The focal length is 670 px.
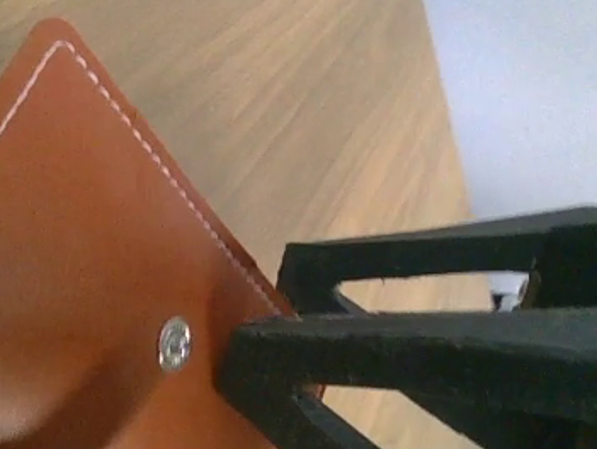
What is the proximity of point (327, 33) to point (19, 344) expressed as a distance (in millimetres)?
200

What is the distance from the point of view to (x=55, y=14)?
131 millimetres

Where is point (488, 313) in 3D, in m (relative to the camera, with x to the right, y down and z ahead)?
(0.030, 0.014, 0.111)

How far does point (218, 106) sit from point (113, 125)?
8.8cm

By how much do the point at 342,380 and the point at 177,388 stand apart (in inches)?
1.09

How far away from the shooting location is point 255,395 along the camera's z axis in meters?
0.12

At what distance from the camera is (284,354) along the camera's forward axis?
0.11 m

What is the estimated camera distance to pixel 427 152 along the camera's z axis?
0.37 metres

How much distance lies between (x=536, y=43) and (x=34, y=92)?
1.254ft

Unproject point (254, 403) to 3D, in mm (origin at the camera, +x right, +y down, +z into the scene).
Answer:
(-8, 32, 118)

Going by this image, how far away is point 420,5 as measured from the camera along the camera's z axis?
0.38 meters

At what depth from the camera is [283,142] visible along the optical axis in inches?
8.54

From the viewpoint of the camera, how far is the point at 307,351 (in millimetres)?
112

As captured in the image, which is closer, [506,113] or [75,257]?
[75,257]

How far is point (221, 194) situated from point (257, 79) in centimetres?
4.4

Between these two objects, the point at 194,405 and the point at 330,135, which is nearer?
the point at 194,405

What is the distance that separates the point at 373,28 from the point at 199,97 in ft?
0.50

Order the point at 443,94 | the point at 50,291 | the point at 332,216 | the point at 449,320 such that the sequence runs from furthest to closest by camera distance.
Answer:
the point at 443,94, the point at 332,216, the point at 449,320, the point at 50,291

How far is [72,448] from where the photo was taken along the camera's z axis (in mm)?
92

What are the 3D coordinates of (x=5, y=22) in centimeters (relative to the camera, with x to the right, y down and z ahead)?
(-5.4, -3.7, 11.9)

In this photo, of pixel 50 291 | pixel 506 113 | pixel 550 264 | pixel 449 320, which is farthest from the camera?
pixel 506 113

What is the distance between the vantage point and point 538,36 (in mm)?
413

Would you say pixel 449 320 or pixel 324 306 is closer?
pixel 449 320
